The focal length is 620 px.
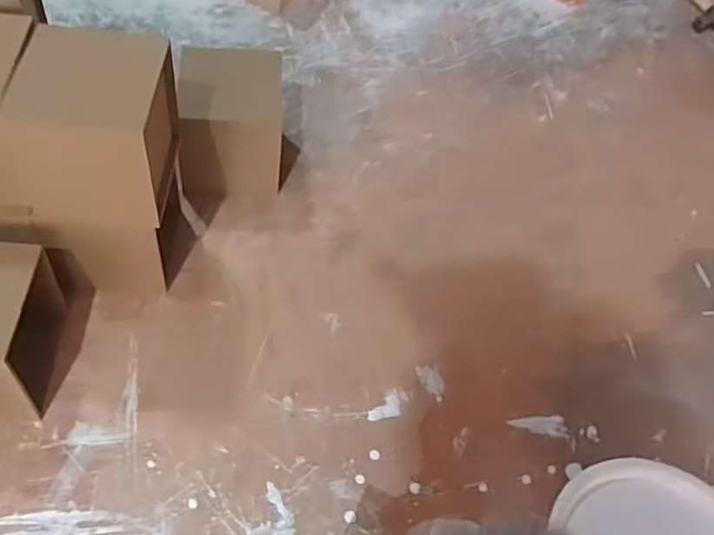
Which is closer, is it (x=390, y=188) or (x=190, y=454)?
(x=190, y=454)

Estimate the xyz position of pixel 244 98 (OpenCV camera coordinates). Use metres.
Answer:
(-0.117, -0.172, 0.629)

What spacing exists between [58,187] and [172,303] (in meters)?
0.157

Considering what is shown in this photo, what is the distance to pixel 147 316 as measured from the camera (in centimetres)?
59.0

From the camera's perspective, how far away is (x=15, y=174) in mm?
480

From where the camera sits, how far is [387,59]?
0.886 meters

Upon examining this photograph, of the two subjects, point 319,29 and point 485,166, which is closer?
point 485,166

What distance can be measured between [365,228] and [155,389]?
28.8 cm

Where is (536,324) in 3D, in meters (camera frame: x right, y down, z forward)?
(0.180, 0.060, 0.663)

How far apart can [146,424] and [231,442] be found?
3.09 inches

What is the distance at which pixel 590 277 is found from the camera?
2.335 feet

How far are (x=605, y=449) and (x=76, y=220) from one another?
52.0cm

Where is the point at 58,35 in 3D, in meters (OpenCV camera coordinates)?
(-0.228, -0.176, 0.455)

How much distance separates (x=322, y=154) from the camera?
29.80 inches

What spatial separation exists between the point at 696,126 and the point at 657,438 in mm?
494

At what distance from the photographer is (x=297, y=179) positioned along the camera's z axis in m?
0.726

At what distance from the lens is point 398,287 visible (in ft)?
2.158

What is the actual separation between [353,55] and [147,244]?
473 millimetres

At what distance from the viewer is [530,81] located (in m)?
0.908

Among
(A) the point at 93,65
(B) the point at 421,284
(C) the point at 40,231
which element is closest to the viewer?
(A) the point at 93,65

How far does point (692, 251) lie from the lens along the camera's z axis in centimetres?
76.6

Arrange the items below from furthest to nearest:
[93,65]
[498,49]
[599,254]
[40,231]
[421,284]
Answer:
[498,49], [599,254], [421,284], [40,231], [93,65]
